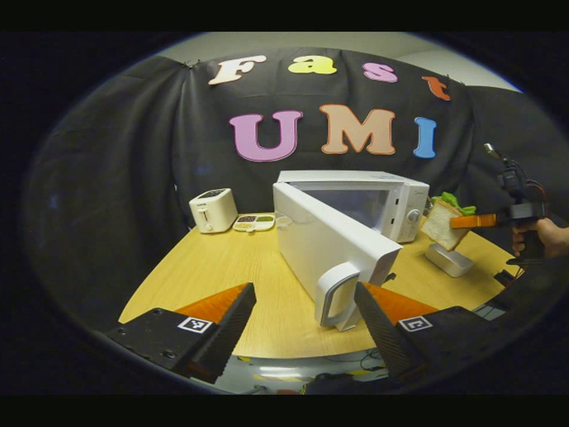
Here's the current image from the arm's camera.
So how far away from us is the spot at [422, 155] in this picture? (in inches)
28.4 inches.
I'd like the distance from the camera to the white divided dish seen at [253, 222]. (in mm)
752 millimetres.
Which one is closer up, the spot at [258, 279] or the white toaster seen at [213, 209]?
The spot at [258, 279].
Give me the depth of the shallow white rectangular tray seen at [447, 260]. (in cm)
32.0 centimetres.
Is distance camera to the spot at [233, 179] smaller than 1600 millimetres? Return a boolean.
True
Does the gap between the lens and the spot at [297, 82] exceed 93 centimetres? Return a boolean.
False
